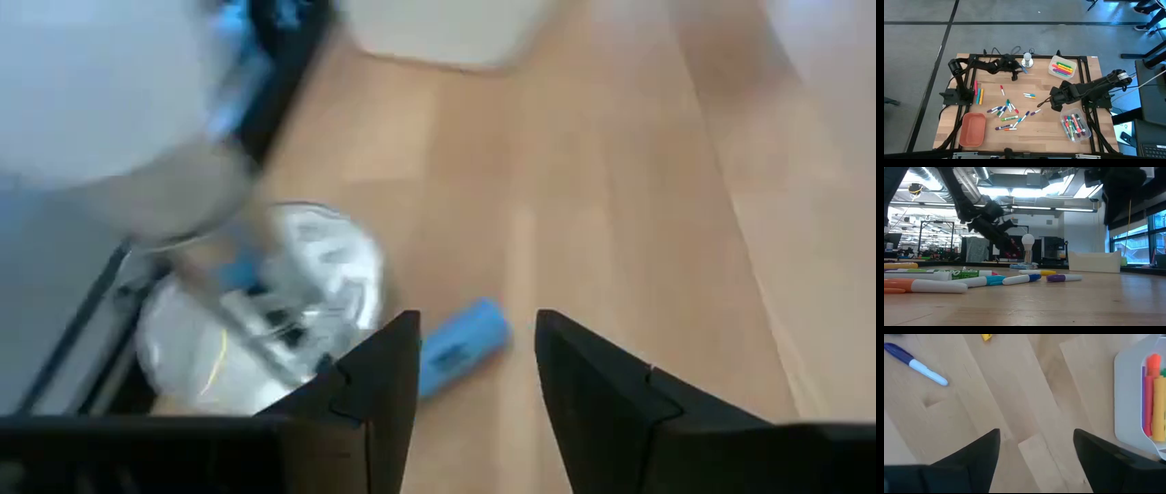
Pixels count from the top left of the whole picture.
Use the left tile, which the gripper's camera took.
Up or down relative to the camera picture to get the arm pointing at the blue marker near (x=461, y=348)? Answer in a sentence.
To point straight at the blue marker near (x=461, y=348), the robot's hand shifts in its camera picture down.
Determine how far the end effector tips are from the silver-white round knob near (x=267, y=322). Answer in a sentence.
The silver-white round knob near (x=267, y=322) is located 0.092 m from the end effector's fingertips.
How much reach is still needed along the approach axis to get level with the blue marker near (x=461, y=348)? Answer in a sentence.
The approach depth from the fingertips to the blue marker near (x=461, y=348) is about 0.043 m.
